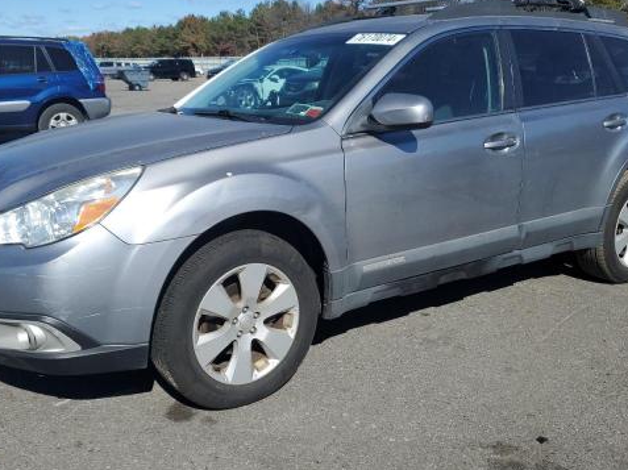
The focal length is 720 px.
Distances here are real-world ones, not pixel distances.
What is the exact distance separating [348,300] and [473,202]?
0.93 m

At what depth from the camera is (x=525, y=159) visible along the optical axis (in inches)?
164

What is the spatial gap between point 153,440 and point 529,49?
3.11 metres

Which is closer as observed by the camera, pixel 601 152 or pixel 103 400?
pixel 103 400

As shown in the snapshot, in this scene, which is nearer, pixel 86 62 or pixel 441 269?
pixel 441 269

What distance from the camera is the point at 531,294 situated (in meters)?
4.89

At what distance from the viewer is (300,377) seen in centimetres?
364

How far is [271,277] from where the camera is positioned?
10.9 ft

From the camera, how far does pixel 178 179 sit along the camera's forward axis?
3.03 m

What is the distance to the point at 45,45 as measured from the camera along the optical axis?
1209 centimetres

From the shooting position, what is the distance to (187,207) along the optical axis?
3.00m

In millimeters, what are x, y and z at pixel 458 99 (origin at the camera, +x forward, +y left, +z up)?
(3990, -805, 754)

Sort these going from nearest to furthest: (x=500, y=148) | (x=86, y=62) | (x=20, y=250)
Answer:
1. (x=20, y=250)
2. (x=500, y=148)
3. (x=86, y=62)

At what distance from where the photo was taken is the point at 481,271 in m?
4.17

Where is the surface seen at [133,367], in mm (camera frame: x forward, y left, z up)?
(3048, 764, -563)

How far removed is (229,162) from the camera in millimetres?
3192

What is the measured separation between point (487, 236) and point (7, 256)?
2.53 meters

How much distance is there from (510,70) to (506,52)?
113 millimetres

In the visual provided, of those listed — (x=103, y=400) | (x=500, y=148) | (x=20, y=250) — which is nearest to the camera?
(x=20, y=250)

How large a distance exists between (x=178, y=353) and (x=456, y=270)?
5.55ft

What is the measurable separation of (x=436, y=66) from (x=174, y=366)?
2.13m

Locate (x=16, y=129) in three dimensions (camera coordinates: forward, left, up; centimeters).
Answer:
(1188, 498, 176)

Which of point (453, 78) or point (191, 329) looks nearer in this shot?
point (191, 329)
